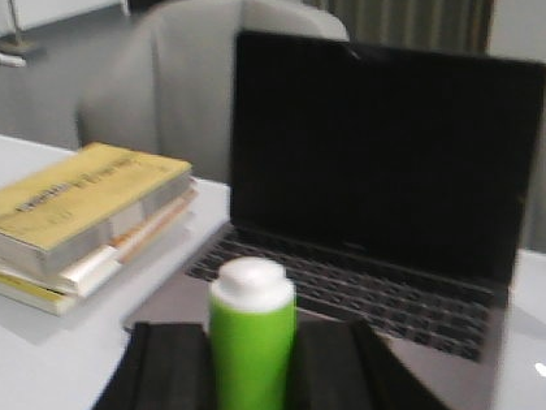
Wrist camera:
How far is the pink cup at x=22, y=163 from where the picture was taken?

I can't find the pink cup in this picture.

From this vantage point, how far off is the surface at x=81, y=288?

569 mm

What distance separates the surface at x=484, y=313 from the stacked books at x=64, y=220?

386 mm

